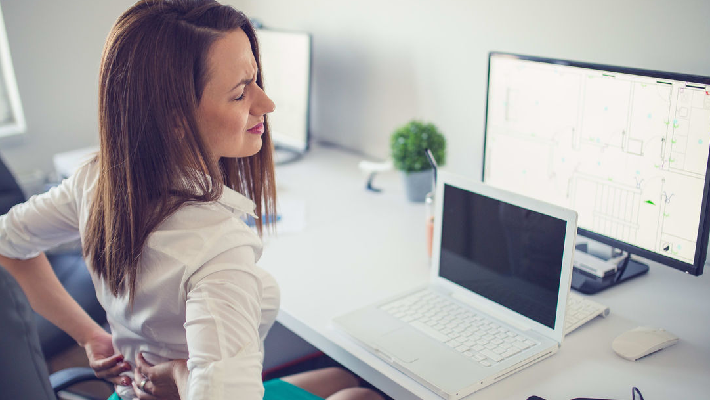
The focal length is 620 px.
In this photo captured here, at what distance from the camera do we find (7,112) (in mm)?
2341

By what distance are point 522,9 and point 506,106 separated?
1.01ft

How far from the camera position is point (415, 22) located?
1.76 meters

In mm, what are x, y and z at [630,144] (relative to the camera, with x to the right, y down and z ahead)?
(495, -99, 1124)

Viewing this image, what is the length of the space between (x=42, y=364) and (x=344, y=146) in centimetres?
152

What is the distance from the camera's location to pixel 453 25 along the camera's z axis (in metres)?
1.65

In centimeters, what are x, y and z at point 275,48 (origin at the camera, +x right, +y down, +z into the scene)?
(-26, -50, 203)

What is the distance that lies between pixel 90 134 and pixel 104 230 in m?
1.69

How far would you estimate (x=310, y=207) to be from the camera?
166 centimetres

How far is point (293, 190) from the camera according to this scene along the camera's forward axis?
5.87 ft

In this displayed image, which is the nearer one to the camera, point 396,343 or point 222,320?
point 222,320

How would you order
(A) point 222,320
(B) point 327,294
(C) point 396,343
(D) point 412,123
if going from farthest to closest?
(D) point 412,123 > (B) point 327,294 > (C) point 396,343 > (A) point 222,320

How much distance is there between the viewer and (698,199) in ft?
3.43

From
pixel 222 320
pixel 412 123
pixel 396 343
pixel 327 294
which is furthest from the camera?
pixel 412 123

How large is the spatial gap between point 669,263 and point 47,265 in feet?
3.84

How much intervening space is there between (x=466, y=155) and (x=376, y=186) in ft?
0.88

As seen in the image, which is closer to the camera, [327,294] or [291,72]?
[327,294]

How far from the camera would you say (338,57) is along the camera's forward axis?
204cm

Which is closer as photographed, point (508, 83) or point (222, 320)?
point (222, 320)

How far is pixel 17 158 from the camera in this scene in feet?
7.50

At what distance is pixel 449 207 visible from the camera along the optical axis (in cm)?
117

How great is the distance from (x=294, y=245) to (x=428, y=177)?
423 mm

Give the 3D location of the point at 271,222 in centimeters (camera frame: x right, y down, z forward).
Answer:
(-20, 6, 152)
